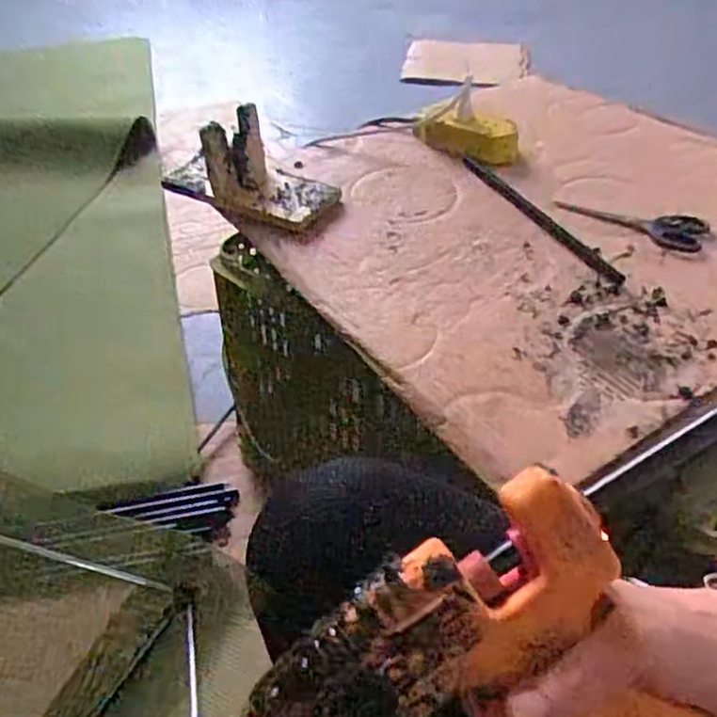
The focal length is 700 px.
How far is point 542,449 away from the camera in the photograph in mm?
514

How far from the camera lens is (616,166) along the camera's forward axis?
0.817 m

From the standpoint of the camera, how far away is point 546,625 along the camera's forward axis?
0.270m

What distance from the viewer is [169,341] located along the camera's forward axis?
4.182 ft

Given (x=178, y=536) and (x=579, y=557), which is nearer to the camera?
(x=579, y=557)

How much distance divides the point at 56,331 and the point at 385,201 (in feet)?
2.286

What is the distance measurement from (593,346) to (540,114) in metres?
0.421

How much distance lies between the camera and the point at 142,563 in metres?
0.808

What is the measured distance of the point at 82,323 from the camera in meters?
1.209

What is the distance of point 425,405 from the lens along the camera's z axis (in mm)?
550

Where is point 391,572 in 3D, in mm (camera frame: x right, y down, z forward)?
(13, 84, 275)

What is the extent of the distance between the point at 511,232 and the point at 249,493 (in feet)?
1.480

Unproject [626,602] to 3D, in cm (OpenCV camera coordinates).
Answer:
(10.6, 9.7, 27.8)

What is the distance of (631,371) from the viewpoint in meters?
0.573

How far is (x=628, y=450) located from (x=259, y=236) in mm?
422

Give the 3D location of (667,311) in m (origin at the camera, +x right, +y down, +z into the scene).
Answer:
(0.274, -0.041, 0.622)

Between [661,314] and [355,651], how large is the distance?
467mm

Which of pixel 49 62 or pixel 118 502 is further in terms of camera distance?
pixel 49 62

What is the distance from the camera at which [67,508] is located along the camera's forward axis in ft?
2.686

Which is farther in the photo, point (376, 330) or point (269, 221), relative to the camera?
point (269, 221)

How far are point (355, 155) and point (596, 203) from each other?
0.288 metres

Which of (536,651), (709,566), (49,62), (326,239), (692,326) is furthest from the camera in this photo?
(49,62)

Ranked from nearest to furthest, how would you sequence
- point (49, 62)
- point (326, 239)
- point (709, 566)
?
point (709, 566)
point (326, 239)
point (49, 62)
